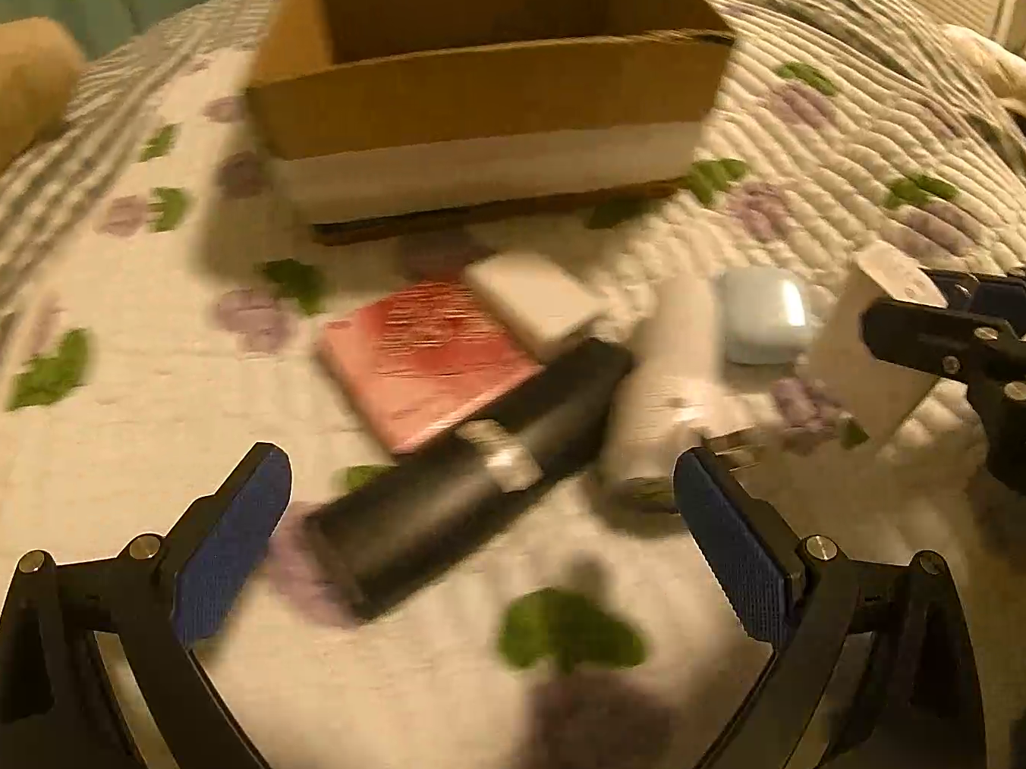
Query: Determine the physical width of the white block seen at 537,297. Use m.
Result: 0.055 meters
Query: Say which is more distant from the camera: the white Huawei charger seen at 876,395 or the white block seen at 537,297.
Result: the white block
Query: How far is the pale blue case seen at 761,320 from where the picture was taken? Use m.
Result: 0.180 meters
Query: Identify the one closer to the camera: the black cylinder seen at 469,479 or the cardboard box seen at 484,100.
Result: the black cylinder
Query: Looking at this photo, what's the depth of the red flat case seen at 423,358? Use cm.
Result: 18.2 centimeters
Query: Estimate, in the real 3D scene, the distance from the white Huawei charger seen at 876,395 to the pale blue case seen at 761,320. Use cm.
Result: 7.1 centimeters
